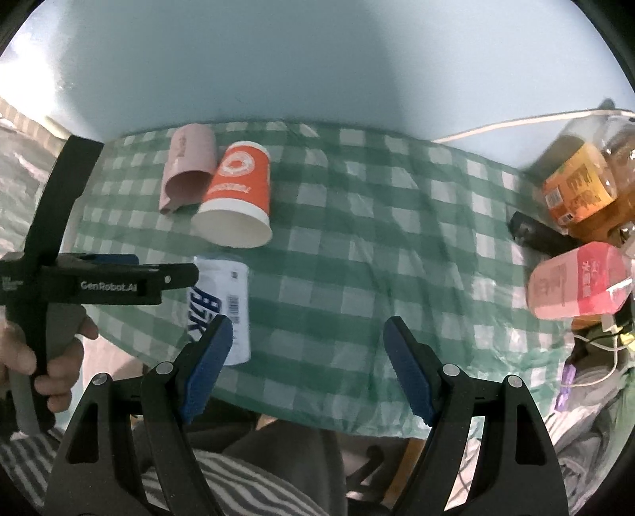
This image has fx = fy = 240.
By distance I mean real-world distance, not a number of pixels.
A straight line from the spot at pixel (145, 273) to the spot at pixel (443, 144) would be 379 millimetres long.
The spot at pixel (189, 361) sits 73 millimetres from the camera.
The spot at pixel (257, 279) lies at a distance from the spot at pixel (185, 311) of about 105 millimetres.
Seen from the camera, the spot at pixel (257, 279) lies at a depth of 274 millimetres.
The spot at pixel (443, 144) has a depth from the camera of 291 millimetres.
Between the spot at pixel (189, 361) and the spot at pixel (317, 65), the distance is 305 millimetres.
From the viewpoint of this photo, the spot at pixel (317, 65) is 222 millimetres away.
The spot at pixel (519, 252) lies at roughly 243 millimetres from the camera.
